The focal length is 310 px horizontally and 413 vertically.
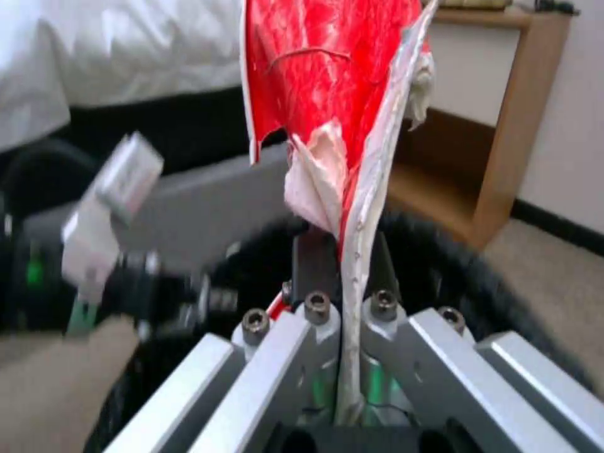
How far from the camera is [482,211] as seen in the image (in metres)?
0.755

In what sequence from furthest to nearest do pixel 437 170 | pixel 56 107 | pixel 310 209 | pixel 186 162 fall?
pixel 437 170 > pixel 186 162 > pixel 56 107 > pixel 310 209

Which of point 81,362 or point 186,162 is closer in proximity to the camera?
point 81,362

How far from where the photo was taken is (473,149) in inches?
38.48

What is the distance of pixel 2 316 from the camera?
16.3 centimetres

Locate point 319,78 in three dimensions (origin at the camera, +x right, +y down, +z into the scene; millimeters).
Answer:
(7, -46, 128)

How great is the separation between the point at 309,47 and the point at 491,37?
0.679 metres

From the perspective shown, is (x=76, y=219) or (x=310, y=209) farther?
(x=76, y=219)

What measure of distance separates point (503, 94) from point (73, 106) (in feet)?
2.685

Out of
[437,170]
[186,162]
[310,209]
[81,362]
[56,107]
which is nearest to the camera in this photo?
[310,209]

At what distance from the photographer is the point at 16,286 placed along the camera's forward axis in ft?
0.529

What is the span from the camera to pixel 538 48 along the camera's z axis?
67.2 cm

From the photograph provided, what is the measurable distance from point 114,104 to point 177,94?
11.5cm

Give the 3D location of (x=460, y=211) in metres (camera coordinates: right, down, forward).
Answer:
(0.437, -0.033, 0.847)

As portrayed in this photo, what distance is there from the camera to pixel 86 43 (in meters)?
0.466

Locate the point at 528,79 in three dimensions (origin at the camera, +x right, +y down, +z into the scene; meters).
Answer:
(0.511, -0.252, 0.691)

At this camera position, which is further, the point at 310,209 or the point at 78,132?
the point at 78,132

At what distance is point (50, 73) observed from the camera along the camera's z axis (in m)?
0.447

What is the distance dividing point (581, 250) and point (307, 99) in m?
1.061

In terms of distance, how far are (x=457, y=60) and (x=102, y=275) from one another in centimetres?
75.5

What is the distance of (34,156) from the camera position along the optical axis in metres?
0.504

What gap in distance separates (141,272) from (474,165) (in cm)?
104.5

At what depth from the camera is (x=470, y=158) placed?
0.992 m
